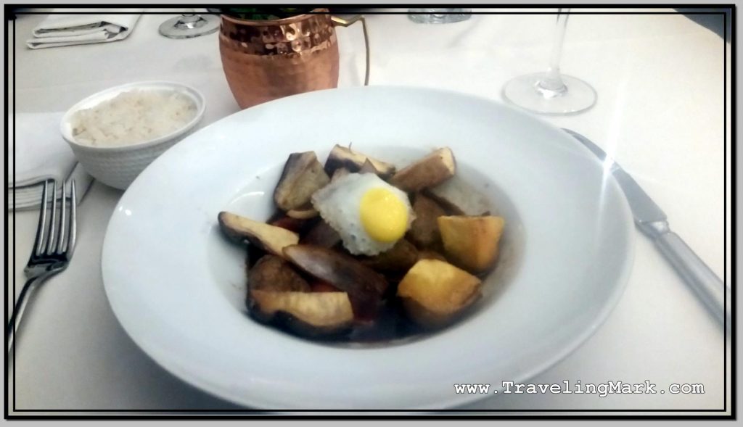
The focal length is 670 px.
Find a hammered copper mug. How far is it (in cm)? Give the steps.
Pixel: (281, 55)
Endpoints: (222, 65), (368, 41)
Size in pixels = sqrt((368 - 222)^2 + (65 - 41)^2) = 148 px
Real size ≈ 10.6 cm
Distance = focal length * real size / size in pixels = 670 * 10.6 / 148 = 48.0 cm
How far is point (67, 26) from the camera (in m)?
0.66
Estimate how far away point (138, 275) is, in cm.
33.5
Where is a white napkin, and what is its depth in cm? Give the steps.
Pixel: (83, 28)
Endpoints: (26, 40), (137, 19)
Size in pixels = sqrt((137 - 26)^2 + (40 - 19)^2) = 113 px
Real size ≈ 11.3 cm
Distance = focal length * real size / size in pixels = 670 * 11.3 / 113 = 67.0 cm
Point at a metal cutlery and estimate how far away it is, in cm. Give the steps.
Pixel: (667, 238)
Endpoints: (564, 128), (729, 323)
Size in pixels = sqrt((729 - 564)^2 + (323 - 128)^2) = 255 px
Real size ≈ 14.7 cm
Distance = focal length * real size / size in pixels = 670 * 14.7 / 255 = 38.6 cm
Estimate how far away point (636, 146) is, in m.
0.48
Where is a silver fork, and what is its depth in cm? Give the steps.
Pixel: (47, 248)
Endpoints: (8, 352), (73, 180)
Size in pixels = sqrt((73 - 8)^2 + (352 - 180)^2) = 184 px
Real size ≈ 10.9 cm
Distance = focal length * real size / size in pixels = 670 * 10.9 / 184 = 39.7 cm
